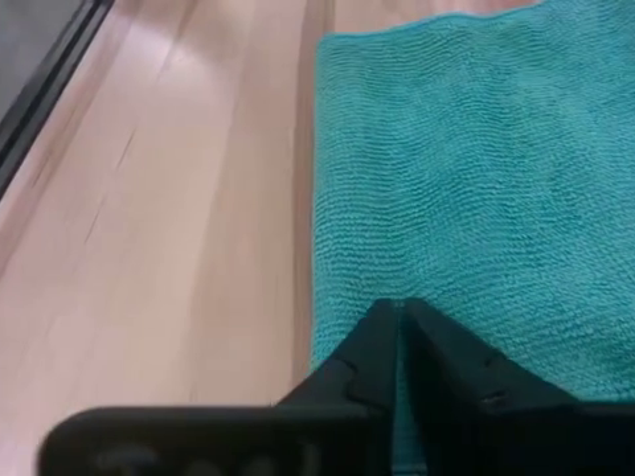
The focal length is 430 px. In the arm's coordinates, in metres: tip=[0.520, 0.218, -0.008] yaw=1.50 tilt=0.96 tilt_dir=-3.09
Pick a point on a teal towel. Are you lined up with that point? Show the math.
Teal towel: pixel (548, 144)
Where the gripper would land if lowered straight down: (398, 318)
Error right in the image: about 0.049 m
Error up in the image: about 0.051 m
Image right, in the arm's axes = (cos(yaw), sin(yaw)) = (cos(1.50), sin(1.50)) = (0.071, 0.997)
Image up, in the arm's axes = (-sin(yaw), cos(yaw)) = (-0.997, 0.071)
Move = error right * image right + error up * image up = 0.049 * (0.071, 0.997) + 0.051 * (-0.997, 0.071) = (-0.047, 0.052) m
Target = tip + move = (0.520, 0.218) + (-0.047, 0.052) = (0.473, 0.270) m
Length of the move = sqrt((-0.047)^2 + 0.052^2) = 0.070 m
Lined up (within 0.02 m)? 0.070 >= 0.02, so no
